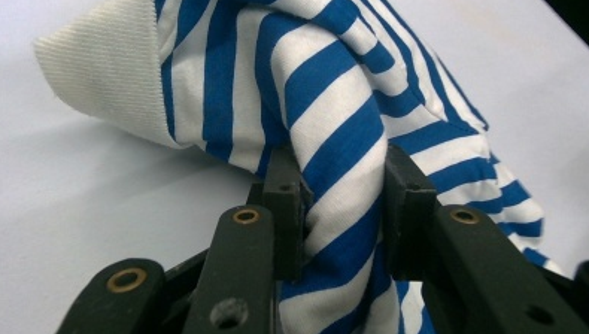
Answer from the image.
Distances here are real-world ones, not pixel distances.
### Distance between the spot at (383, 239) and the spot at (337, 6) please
6.2 cm.

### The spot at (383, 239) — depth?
8.8 cm.

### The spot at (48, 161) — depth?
10.7 cm.

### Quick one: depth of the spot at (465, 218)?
7.4 cm.

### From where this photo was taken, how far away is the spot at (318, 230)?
8.4 cm.

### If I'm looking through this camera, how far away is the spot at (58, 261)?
9.7 cm.

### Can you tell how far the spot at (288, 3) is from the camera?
8.1 cm.

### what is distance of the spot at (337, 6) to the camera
8.1 cm.

